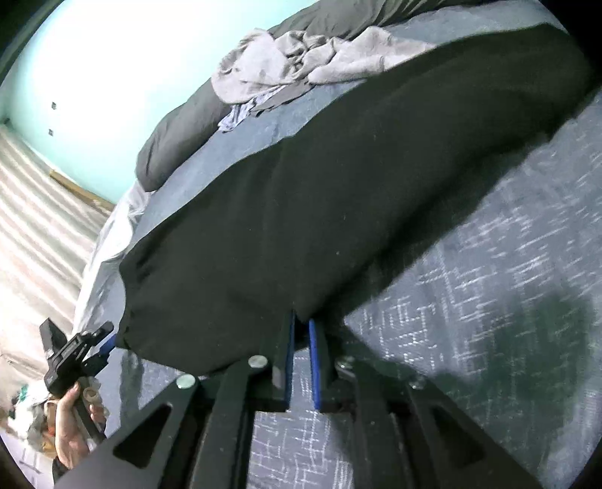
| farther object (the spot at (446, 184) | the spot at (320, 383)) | the spot at (446, 184) |
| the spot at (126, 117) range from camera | 0.879 m |
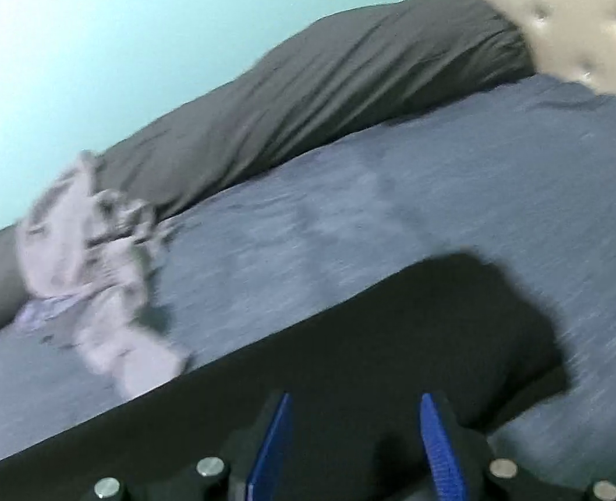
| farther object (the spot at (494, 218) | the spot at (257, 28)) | the spot at (257, 28) |
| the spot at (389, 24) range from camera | 0.546 m |
